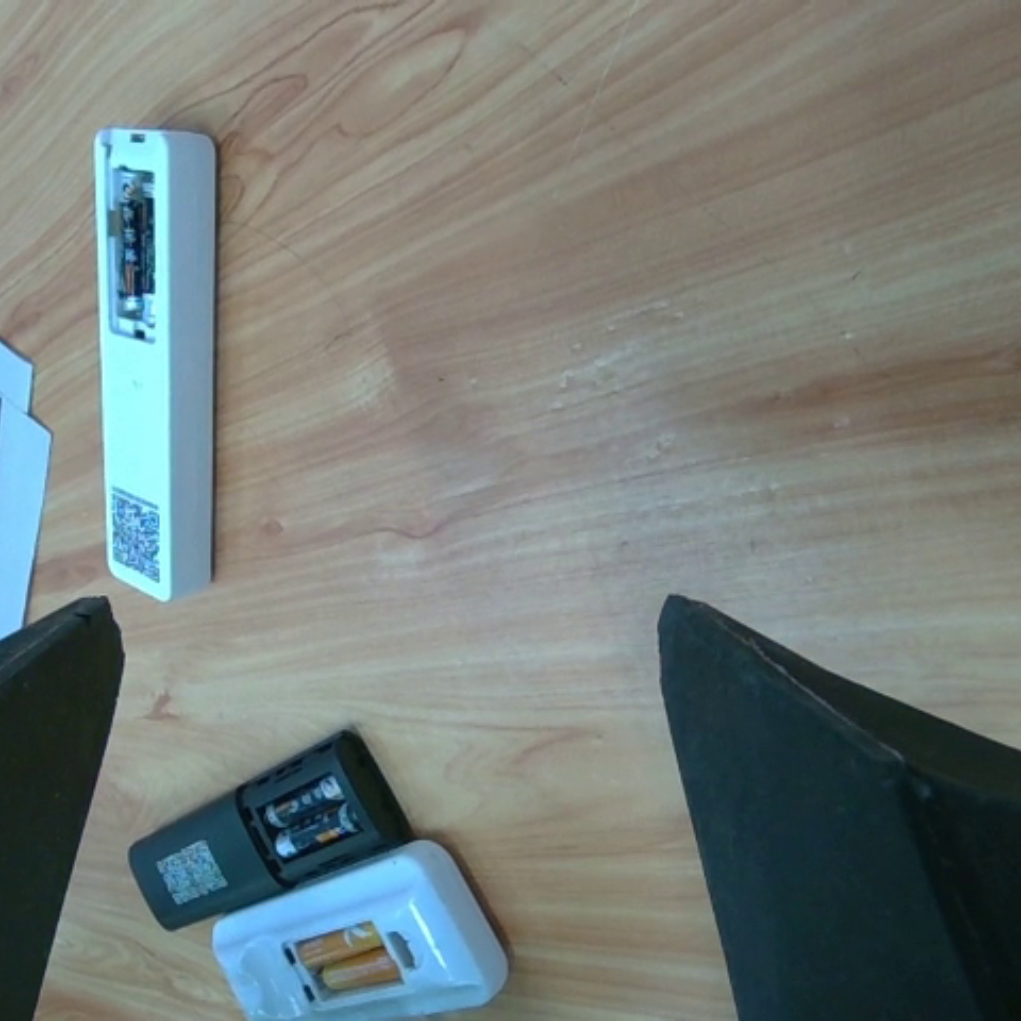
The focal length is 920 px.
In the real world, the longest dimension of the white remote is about 15 cm.
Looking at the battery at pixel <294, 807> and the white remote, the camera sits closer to the white remote.
